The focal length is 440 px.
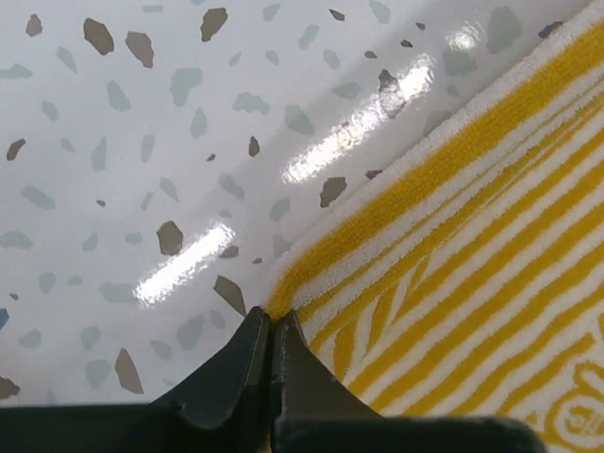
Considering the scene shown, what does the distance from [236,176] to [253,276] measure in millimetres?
55

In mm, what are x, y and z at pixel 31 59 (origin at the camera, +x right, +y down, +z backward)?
(-143, -89, -233)

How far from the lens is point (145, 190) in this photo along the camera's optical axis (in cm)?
23.7

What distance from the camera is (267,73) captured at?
234mm

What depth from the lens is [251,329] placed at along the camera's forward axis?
0.385 feet

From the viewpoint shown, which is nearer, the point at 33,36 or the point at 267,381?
the point at 267,381

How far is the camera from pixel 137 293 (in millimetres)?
240

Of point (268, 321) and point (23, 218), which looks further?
point (23, 218)

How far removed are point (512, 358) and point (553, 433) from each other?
0.160ft

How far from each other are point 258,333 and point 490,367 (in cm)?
17.9

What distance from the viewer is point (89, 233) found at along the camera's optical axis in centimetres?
23.8

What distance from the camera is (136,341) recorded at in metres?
0.242

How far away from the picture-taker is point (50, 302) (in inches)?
9.46

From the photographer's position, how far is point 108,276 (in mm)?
240

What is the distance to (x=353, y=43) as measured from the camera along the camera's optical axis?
0.767 ft

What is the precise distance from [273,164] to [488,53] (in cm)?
12.7

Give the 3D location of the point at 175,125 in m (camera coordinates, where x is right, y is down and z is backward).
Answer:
(-0.067, -0.053, -0.236)

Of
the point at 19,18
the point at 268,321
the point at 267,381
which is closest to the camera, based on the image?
the point at 267,381

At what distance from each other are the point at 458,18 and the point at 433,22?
0.013 m

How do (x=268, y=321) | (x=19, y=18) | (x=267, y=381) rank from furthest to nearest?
(x=19, y=18), (x=268, y=321), (x=267, y=381)

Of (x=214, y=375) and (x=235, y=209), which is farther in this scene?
(x=235, y=209)

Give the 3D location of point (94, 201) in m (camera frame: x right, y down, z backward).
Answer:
(-0.113, -0.013, -0.237)

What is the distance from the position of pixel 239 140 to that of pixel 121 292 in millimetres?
105
